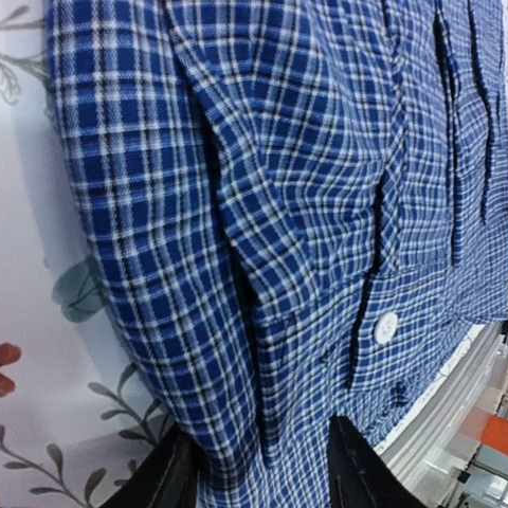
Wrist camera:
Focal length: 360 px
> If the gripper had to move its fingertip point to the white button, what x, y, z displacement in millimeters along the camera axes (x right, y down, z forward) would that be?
(46, -23, 33)
